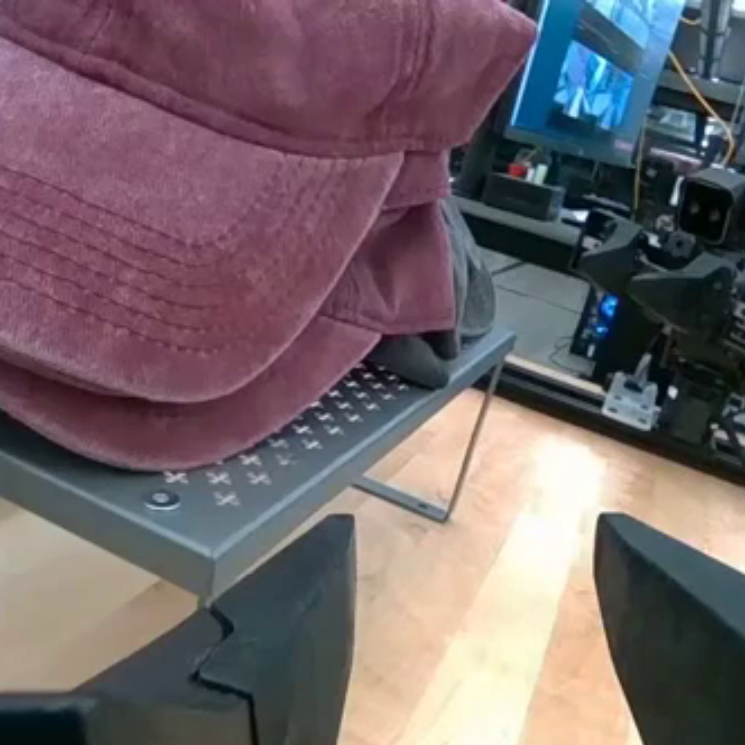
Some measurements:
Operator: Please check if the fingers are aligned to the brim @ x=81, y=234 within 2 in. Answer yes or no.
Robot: no
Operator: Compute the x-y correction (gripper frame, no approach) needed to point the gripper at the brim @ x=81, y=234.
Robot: left 84 mm; up 37 mm
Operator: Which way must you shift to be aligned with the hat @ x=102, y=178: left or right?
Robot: left
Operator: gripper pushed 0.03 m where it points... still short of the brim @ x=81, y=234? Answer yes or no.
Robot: yes
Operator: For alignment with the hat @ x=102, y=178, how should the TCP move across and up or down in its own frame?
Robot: left 81 mm; up 49 mm
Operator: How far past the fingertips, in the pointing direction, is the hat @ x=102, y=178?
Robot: 81 mm
